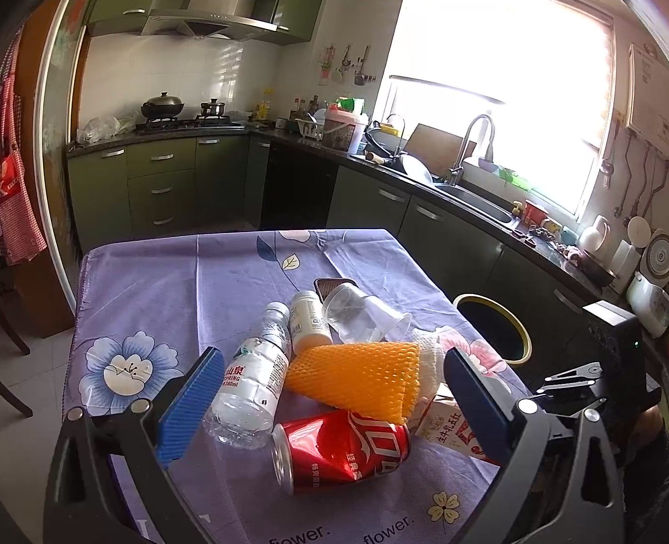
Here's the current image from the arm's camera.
Q1. Is the distance from the camera to the spot at pixel [392, 312] greater than the distance to the spot at pixel [227, 212]? Format: JSON
A1. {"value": false}

Q2. Depth estimate for the spot at pixel [284, 139], please. Report lengths in feet. Format: JSON
A2. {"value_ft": 4.7}

Q3. What's the z-distance of the spot at pixel [283, 171] from the camera? Report lengths in feet. Format: JSON
A3. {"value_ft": 4.9}

Q4. Work out whether the spot at pixel [409, 196] or the spot at pixel [465, 163] is the more distant one. Format: JSON
A4. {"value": "spot at pixel [465, 163]"}

Q5. What is the Euclidean distance between the spot at pixel [283, 171] and the spot at pixel [409, 196]? Report lengths in feet. Format: JSON
A5. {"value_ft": 2.7}

